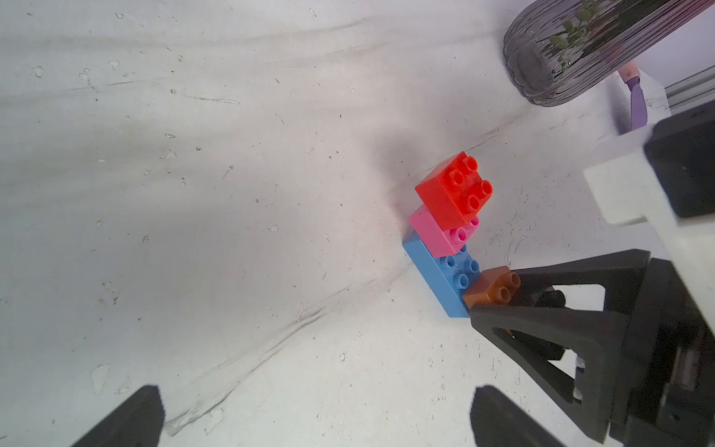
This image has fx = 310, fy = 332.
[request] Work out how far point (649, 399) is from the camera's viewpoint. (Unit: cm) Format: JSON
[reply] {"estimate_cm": 15.6}
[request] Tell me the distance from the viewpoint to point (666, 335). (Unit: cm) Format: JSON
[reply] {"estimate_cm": 15.8}
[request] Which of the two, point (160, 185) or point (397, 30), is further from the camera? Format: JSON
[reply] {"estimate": "point (397, 30)"}
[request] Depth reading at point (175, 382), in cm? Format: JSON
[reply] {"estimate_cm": 14.3}
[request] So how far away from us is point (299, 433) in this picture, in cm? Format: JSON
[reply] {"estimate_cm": 16.9}
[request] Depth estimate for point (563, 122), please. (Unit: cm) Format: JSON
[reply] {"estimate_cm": 40.6}
